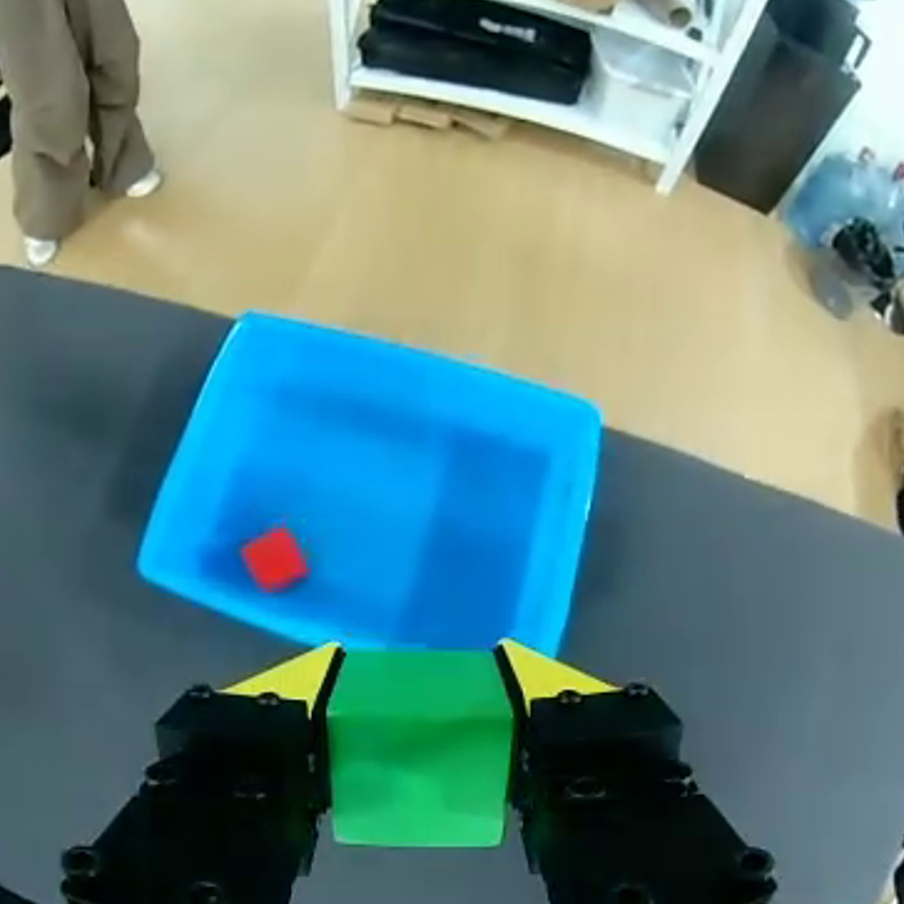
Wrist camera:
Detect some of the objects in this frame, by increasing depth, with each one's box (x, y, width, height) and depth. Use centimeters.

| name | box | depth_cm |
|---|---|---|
| red cube | [242, 528, 67, 65] | 29.3 |
| blue plastic bin | [137, 314, 463, 341] | 34.1 |
| white storage box | [590, 30, 105, 109] | 114.1 |

